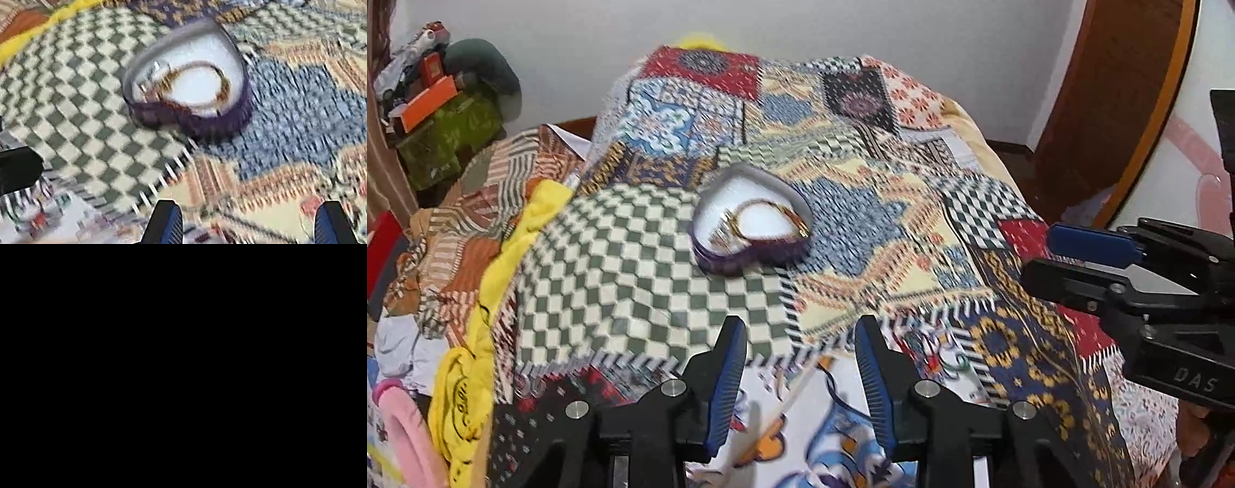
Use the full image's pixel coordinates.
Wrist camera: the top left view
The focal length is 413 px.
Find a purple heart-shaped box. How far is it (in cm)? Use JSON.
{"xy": [217, 122], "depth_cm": 29.7}
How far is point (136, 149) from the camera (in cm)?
30.8
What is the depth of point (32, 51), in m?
0.38
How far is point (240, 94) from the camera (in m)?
0.30
